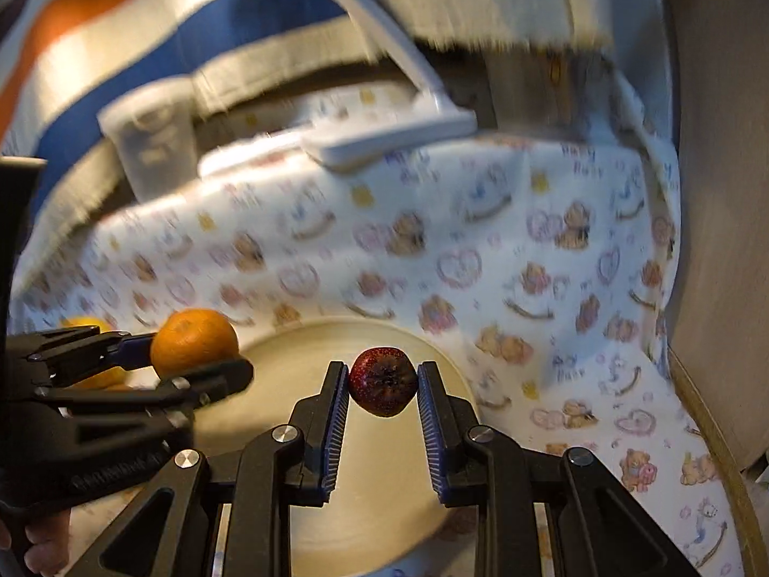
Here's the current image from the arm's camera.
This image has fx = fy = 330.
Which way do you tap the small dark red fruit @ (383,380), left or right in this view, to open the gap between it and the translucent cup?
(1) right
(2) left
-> 1
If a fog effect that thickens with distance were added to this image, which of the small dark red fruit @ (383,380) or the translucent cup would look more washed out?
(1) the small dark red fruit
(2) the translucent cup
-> 2
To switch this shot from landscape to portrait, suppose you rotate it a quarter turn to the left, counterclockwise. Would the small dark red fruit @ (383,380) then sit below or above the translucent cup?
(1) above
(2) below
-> 1
